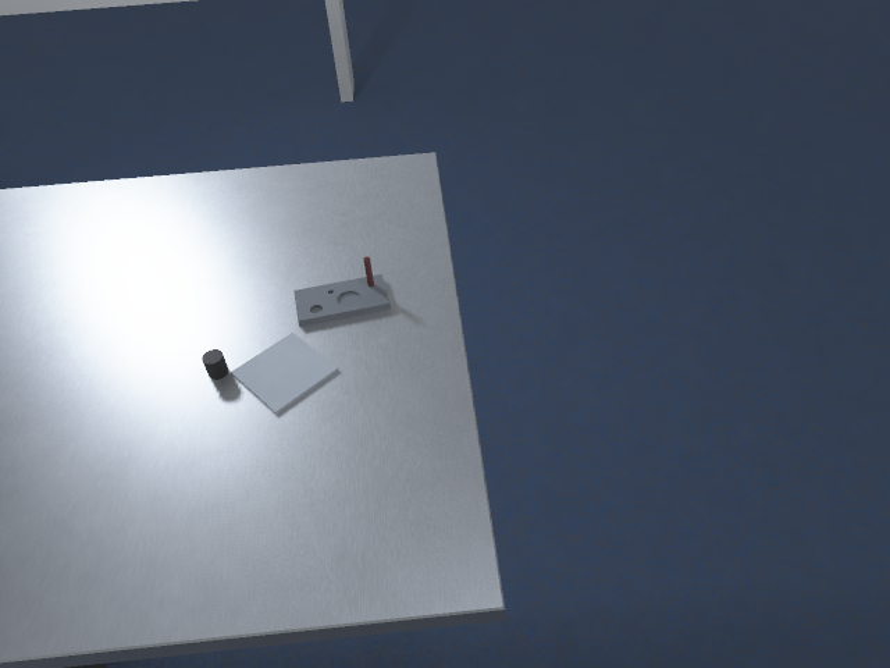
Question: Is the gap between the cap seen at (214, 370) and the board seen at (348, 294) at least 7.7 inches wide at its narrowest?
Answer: no

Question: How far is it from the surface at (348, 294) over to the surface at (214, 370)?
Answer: 8.7 inches

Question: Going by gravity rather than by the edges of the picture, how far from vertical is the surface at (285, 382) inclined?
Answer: 90 degrees

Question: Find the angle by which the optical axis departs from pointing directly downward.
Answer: 46 degrees

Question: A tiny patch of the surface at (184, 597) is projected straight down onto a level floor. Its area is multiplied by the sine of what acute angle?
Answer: 90 degrees

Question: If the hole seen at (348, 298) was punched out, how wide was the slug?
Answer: 1.4 inches

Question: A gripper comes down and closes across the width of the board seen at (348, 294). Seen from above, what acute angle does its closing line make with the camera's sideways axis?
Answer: 79 degrees

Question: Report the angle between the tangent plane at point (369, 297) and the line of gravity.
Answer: 90 degrees

